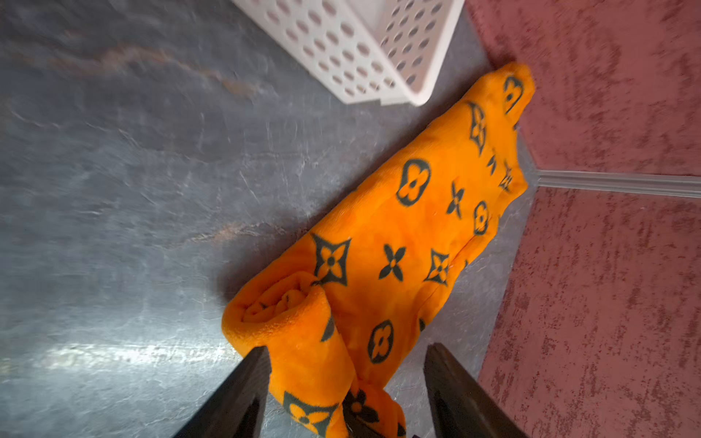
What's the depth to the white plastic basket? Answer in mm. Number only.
186

